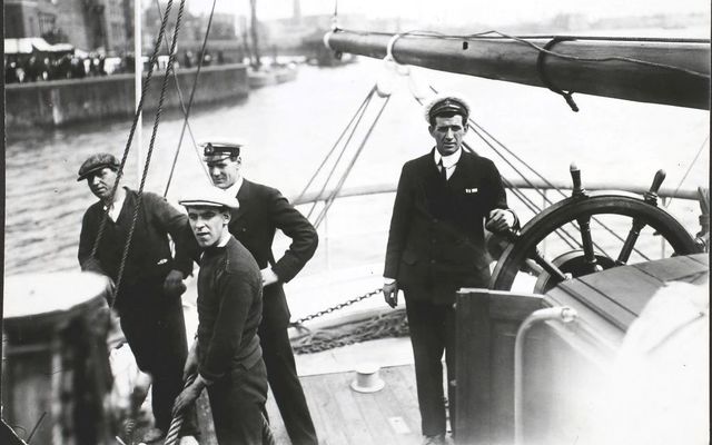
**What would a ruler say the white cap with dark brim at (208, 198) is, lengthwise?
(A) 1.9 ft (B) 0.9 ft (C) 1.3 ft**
(B) 0.9 ft

